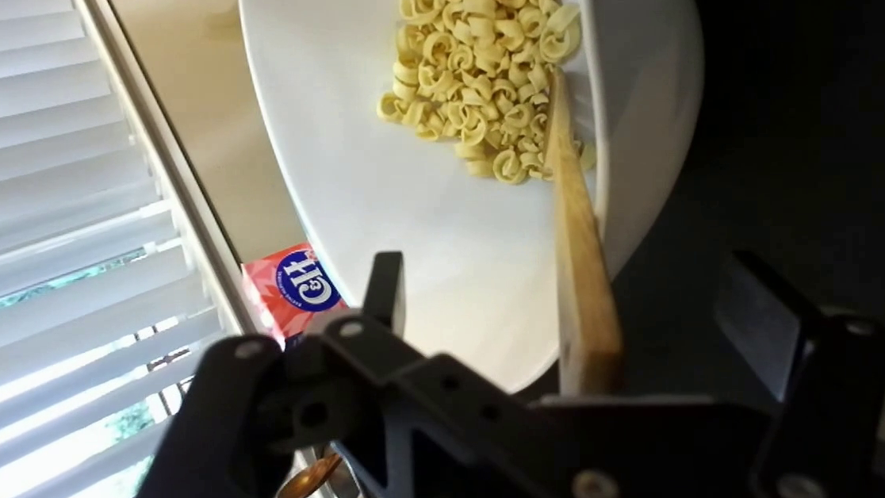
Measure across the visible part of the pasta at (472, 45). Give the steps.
Actual size: about 10.9 cm
Edges: (398, 30), (560, 63)
Size in pixels = sqrt((560 - 398)^2 + (63 - 30)^2) = 165 px
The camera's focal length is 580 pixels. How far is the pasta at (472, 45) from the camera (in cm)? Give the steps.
Depth = focal length * actual size / size in pixels = 580 * 10.9 / 165 = 38.3 cm
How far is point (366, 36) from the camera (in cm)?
39.2
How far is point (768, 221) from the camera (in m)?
0.300
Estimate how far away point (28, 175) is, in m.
1.047
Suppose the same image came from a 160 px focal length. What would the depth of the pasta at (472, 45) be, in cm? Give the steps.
Depth = focal length * actual size / size in pixels = 160 * 10.9 / 165 = 10.6 cm
